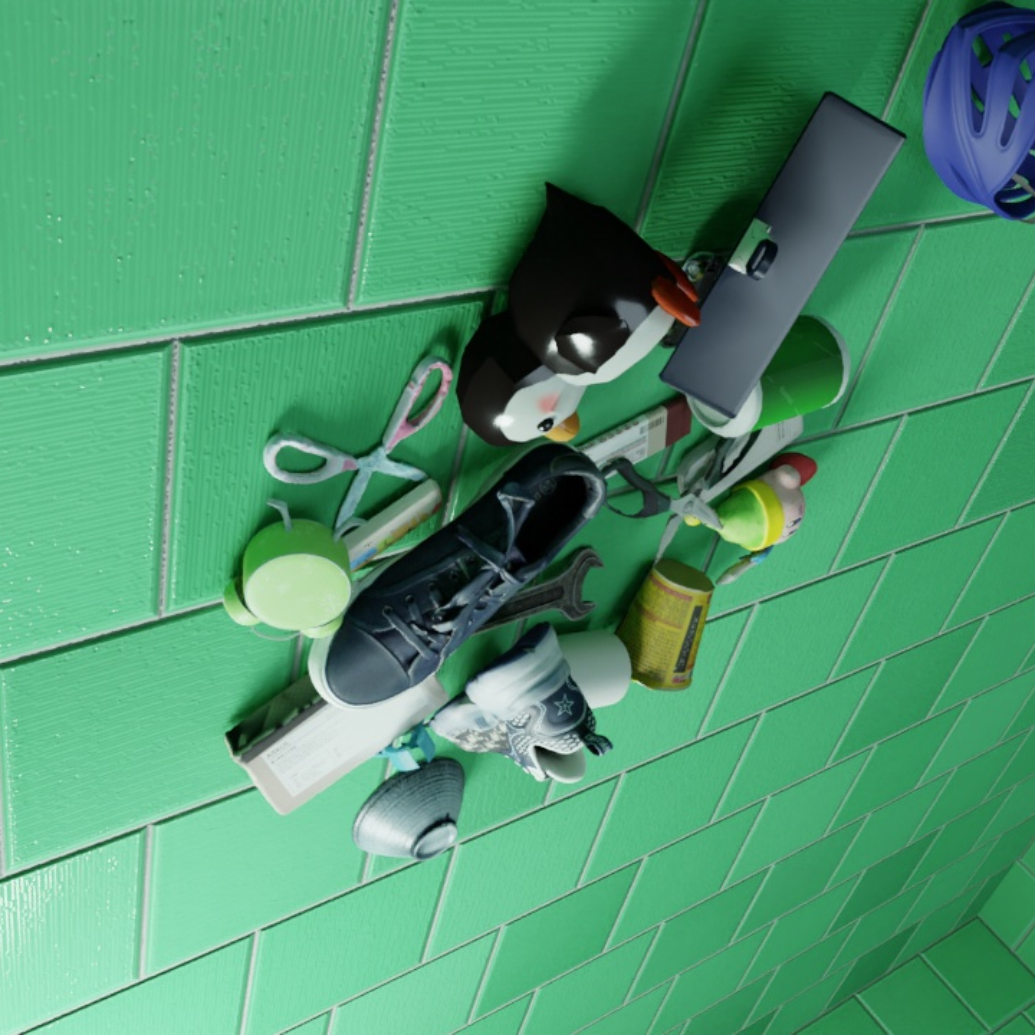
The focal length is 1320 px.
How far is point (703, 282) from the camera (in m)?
1.081
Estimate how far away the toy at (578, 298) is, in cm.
96.2
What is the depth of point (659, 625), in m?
1.323
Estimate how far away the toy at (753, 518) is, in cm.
135.8
